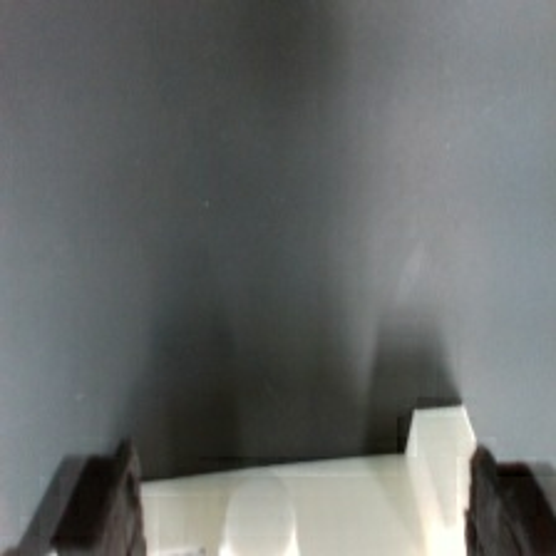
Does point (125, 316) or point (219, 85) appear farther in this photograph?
point (125, 316)

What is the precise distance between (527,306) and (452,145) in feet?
0.172

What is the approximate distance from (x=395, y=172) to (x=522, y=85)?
0.117 ft

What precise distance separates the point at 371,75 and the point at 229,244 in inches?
1.84

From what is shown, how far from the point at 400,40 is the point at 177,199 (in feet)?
0.205

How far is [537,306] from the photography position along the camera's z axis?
13.7 cm

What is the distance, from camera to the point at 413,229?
0.392 feet

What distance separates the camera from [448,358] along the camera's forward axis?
141 mm

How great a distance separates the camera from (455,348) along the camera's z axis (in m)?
0.140

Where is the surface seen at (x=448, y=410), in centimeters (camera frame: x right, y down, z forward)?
(6.3, 2.9, 14.9)

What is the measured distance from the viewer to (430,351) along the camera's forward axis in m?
0.139

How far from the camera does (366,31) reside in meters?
0.097

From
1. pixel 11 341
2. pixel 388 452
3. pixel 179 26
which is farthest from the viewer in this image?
pixel 388 452

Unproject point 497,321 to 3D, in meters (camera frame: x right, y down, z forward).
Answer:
(0.075, 0.009, 0.137)

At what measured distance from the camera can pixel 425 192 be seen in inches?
4.54

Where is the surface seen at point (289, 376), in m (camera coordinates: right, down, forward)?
(0.002, 0.020, 0.135)

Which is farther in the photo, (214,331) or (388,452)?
(388,452)

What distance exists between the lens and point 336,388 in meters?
0.140

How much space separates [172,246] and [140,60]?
3.1 cm

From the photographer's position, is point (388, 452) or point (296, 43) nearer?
point (296, 43)

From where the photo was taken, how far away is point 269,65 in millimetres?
97

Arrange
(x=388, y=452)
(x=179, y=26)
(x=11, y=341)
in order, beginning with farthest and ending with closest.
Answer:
(x=388, y=452), (x=11, y=341), (x=179, y=26)

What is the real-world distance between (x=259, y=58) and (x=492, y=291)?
91 millimetres
